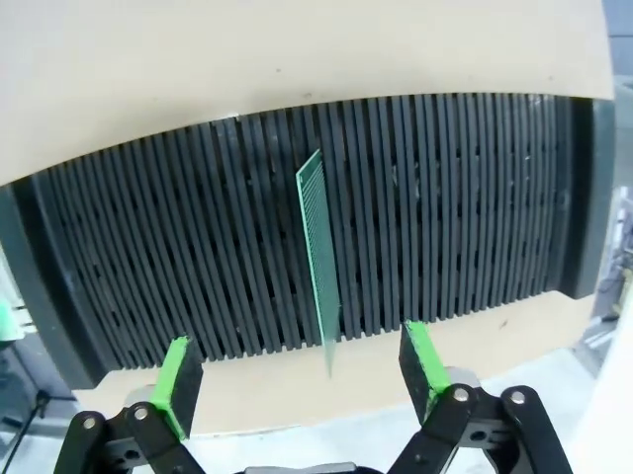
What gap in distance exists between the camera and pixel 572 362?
540 millimetres

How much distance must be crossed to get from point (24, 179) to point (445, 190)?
0.974 feet

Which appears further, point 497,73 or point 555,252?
point 555,252

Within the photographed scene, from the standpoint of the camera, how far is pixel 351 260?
0.25m

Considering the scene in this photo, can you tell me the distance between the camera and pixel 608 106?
0.649ft

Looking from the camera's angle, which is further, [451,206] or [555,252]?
[555,252]

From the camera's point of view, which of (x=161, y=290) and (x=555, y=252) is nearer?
(x=161, y=290)

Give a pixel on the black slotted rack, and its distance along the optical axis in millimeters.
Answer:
(148, 257), 233 millimeters

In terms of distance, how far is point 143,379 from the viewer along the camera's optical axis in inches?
11.42

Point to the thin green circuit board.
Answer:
(318, 248)

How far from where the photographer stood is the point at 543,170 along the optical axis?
238 mm

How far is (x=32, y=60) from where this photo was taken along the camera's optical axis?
7.21 inches

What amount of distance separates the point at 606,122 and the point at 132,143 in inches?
13.70

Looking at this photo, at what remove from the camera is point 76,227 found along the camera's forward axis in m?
0.21

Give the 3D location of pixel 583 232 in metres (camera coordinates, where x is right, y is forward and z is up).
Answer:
(0.224, 0.243, 0.011)

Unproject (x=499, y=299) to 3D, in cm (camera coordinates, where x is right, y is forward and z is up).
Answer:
(15.6, 27.7, -4.6)

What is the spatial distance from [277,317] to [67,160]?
0.625ft

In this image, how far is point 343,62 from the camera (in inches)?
8.60

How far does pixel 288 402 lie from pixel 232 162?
0.23 m
